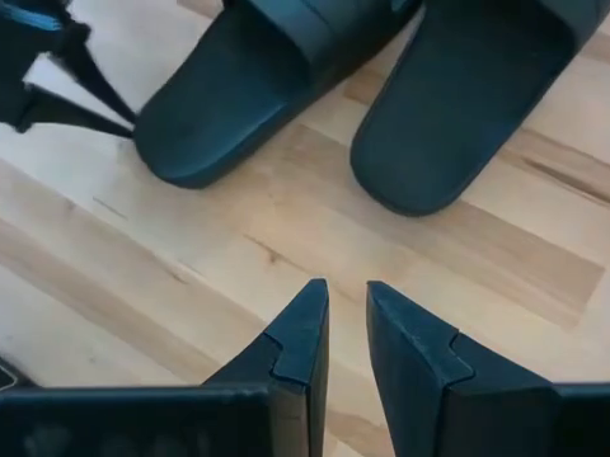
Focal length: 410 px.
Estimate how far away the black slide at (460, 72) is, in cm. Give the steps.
Real size ≈ 8.1 cm
Opposite edges: (416, 37), (521, 120)
Size in the image = √((521 - 416)² + (120 - 37)²) = 134 px
Distance from the camera = focal length × real size / size in the image = 410 × 8.1 / 134 = 24.8 cm
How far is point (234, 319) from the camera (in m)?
0.293
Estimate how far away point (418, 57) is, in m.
0.252
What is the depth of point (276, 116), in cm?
27.4
